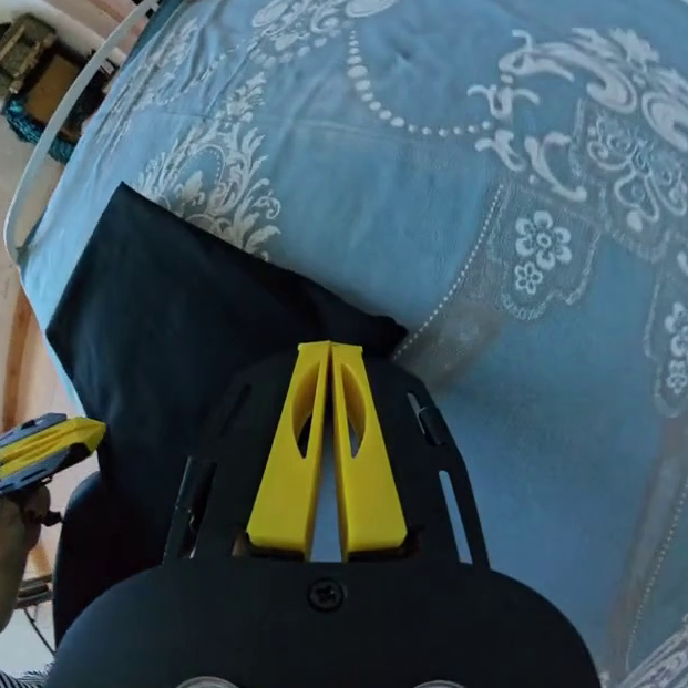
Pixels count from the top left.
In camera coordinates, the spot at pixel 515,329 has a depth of 182 mm.
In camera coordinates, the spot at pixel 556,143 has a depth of 178 mm.
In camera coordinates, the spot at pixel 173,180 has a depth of 331 mm.
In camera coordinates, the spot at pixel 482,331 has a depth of 190 mm.
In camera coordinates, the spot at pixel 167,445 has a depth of 263 mm.
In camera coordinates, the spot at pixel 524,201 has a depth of 186 mm.
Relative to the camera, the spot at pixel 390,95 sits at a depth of 233 mm.
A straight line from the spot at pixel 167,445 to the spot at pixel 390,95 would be 391 mm long.
